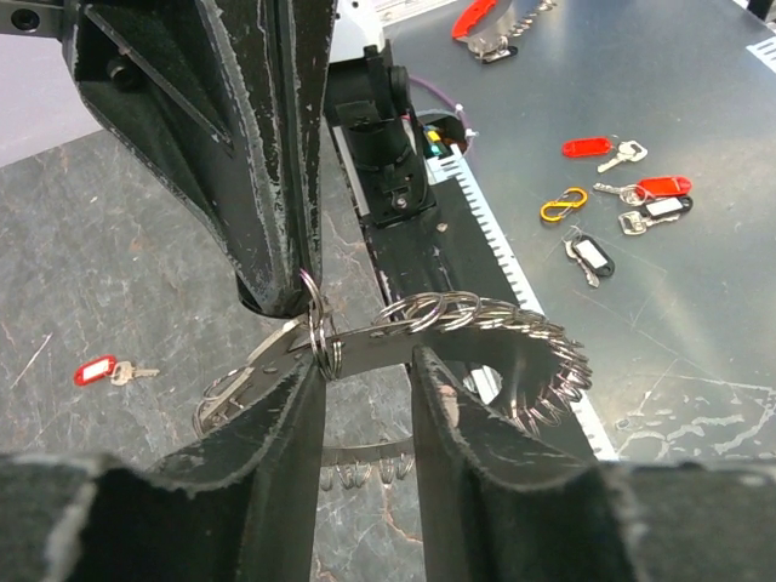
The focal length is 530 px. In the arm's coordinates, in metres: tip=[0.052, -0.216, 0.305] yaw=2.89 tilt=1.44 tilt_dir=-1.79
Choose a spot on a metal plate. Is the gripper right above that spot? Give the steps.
Metal plate: pixel (724, 315)
Where the gripper would land: (366, 358)
Gap right in the picture ≈ 0.226 m
Gap up in the picture ≈ 0.146 m
Picture right, in the arm's axes = (cos(yaw), sin(yaw)) = (cos(2.89), sin(2.89)) = (-0.969, 0.249)
Picture up, in the arm's axes = (-sin(yaw), cos(yaw)) = (-0.249, -0.969)
Move = gap right · picture right + gap up · picture up = 0.226 · (-0.969, 0.249) + 0.146 · (-0.249, -0.969) = (-0.255, -0.085) m
New position = tip + move = (0.052, -0.216) + (-0.255, -0.085) = (-0.203, -0.301) m
Length of the move = √((-0.255)² + (-0.085)²) = 0.269 m
Lined up (within 0.02 m)? 0.269 ≥ 0.02, so no
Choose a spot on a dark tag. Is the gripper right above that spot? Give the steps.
Dark tag: pixel (591, 255)
Where the gripper would land: (366, 358)
Gap right in the picture ≈ 0.136 m
Gap up in the picture ≈ 0.219 m
Picture right, in the arm's axes = (cos(yaw), sin(yaw)) = (cos(2.89), sin(2.89)) = (-0.969, 0.249)
Picture up, in the arm's axes = (-sin(yaw), cos(yaw)) = (-0.249, -0.969)
Move = gap right · picture right + gap up · picture up = 0.136 · (-0.969, 0.249) + 0.219 · (-0.249, -0.969) = (-0.186, -0.178) m
New position = tip + move = (0.052, -0.216) + (-0.186, -0.178) = (-0.134, -0.394) m
Length of the move = √((-0.186)² + (-0.178)²) = 0.257 m
Lined up (within 0.02 m)? 0.257 ≥ 0.02, so no
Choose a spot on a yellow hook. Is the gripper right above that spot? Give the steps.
Yellow hook: pixel (564, 204)
Where the gripper would land: (366, 358)
Gap right in the picture ≈ 0.124 m
Gap up in the picture ≈ 0.282 m
Picture right, in the arm's axes = (cos(yaw), sin(yaw)) = (cos(2.89), sin(2.89)) = (-0.969, 0.249)
Picture up, in the arm's axes = (-sin(yaw), cos(yaw)) = (-0.249, -0.969)
Move = gap right · picture right + gap up · picture up = 0.124 · (-0.969, 0.249) + 0.282 · (-0.249, -0.969) = (-0.190, -0.242) m
New position = tip + move = (0.052, -0.216) + (-0.190, -0.242) = (-0.138, -0.458) m
Length of the move = √((-0.190)² + (-0.242)²) = 0.308 m
Lined up (within 0.02 m)? 0.308 ≥ 0.02, so no
